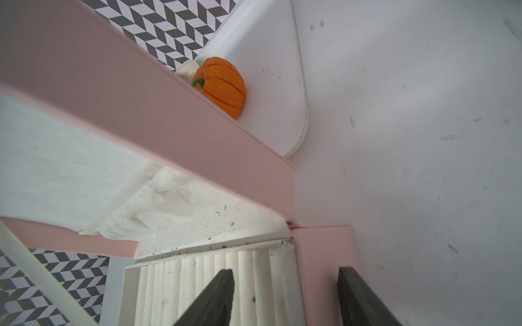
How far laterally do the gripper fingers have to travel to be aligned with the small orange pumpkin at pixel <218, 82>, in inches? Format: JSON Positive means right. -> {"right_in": -2.8}
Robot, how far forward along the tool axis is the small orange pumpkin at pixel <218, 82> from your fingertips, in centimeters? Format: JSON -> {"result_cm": 17.7}
